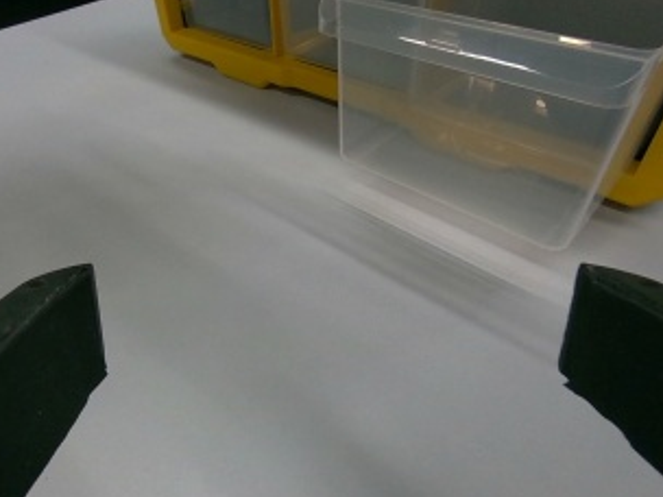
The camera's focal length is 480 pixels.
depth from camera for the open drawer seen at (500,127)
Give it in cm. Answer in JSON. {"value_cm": 18.5}
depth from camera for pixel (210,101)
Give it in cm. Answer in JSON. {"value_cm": 35.2}
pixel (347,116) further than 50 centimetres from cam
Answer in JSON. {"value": false}
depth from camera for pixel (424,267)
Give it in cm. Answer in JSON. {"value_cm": 22.1}
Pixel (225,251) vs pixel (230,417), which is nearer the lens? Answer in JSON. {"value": "pixel (230,417)"}
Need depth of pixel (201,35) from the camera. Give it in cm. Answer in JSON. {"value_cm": 38.7}
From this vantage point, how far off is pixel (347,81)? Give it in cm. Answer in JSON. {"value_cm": 21.2}
